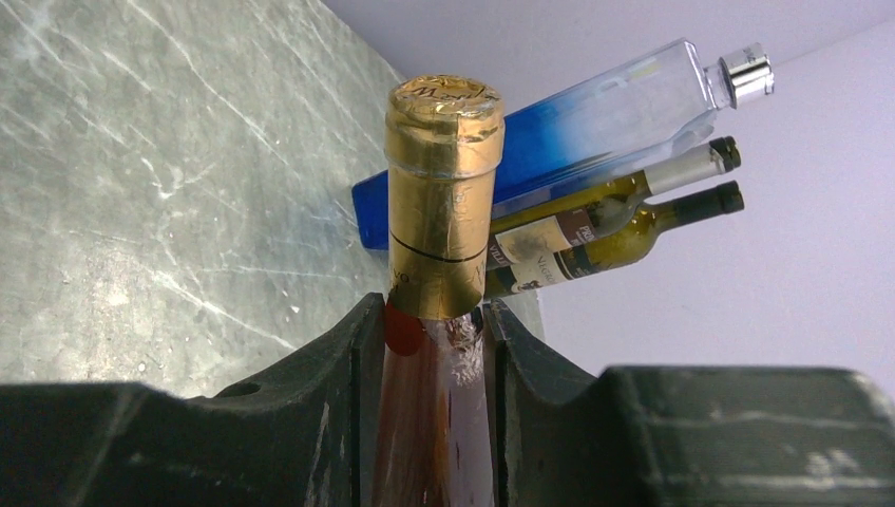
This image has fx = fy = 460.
- Using a camera frame where z increases straight out from the lens, is the z value of the gold foil larger than that of the wine bottle at (632, 116)?
(a) no (b) yes
- a
- Suppose the robot wants the round silver cap at (747, 63) dead centre in its view. Should it rotate the camera left or right?
(a) left (b) right
- b
- Would it be false to say the gold foil is to the right of the round silver cap at (747, 63) from the camera's view?
(a) yes (b) no
- a
- If the gold foil stays put and the wine bottle at (632, 116) is nudged so they touch, which way is the wine bottle at (632, 116) nudged, right or left, as the camera sees it?
(a) left (b) right
- a
- Would the gold foil lead if the gold foil and the wine bottle at (632, 116) got reeled in toward the camera together?
(a) no (b) yes
- b
